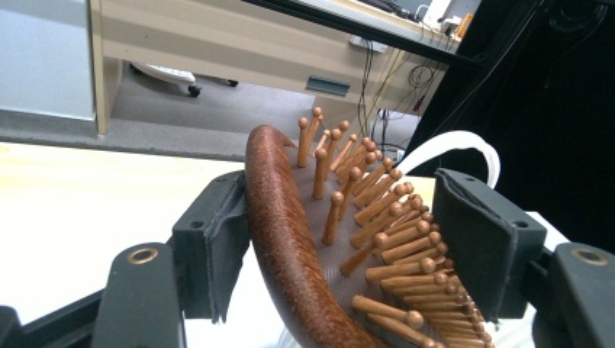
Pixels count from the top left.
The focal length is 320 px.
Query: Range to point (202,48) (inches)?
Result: That's 46.8 inches.
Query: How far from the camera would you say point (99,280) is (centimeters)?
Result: Somewhere near 20.1 centimeters.
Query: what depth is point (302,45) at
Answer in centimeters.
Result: The depth is 129.0 centimeters.
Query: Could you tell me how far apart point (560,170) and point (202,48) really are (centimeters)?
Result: It's about 142.1 centimeters.
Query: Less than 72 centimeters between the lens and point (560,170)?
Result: no
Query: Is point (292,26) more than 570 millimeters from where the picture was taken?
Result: yes
